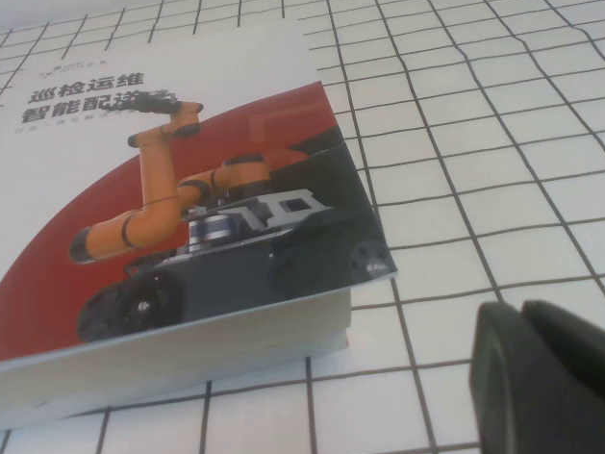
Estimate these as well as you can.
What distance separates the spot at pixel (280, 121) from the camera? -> 33.3 centimetres.
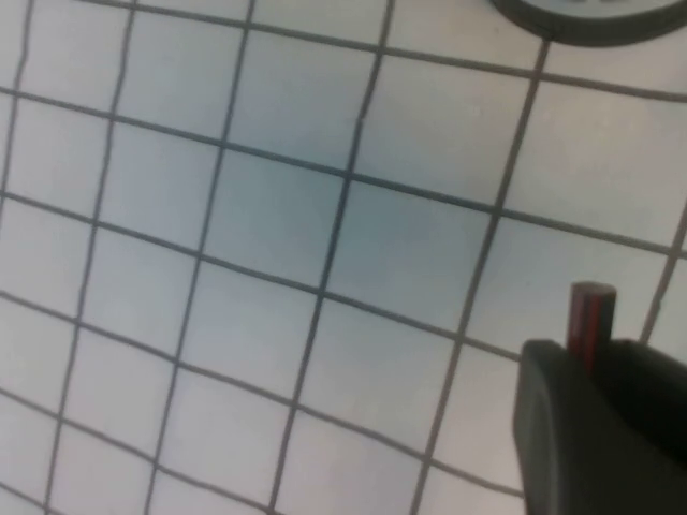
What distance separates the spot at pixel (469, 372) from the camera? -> 20.1 centimetres.
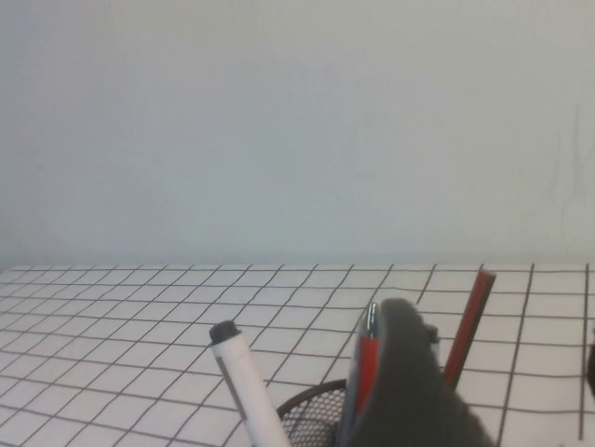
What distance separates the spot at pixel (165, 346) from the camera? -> 60.0 centimetres.
